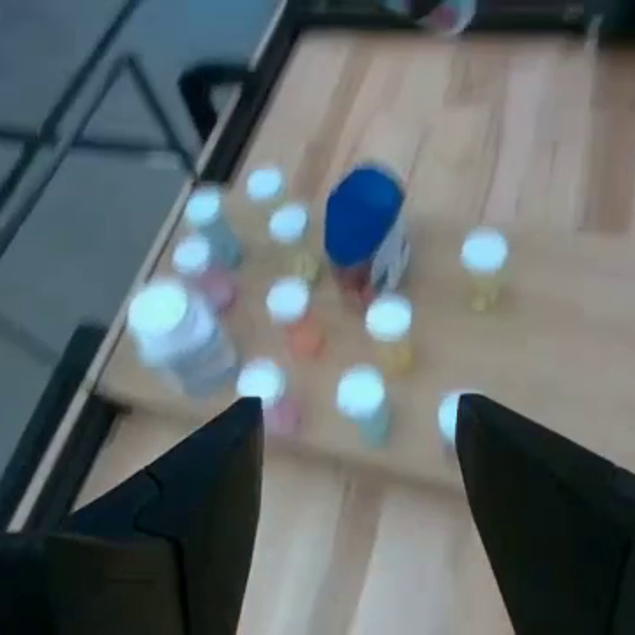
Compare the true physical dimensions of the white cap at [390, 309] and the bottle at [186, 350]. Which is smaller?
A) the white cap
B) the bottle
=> A) the white cap
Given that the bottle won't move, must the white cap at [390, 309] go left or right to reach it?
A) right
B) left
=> B) left
